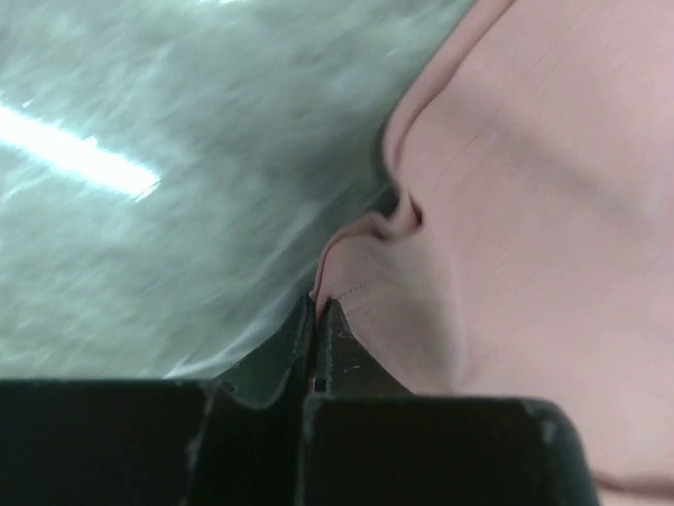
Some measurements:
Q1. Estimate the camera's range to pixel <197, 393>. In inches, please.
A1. 1.4 in.

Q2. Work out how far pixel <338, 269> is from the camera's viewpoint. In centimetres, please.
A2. 15.3 cm.

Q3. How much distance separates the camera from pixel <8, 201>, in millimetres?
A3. 120 mm.

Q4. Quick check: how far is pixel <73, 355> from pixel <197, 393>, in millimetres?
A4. 132 mm.

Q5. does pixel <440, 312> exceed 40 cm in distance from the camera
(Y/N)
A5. N.

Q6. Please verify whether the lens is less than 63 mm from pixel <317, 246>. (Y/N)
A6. N.

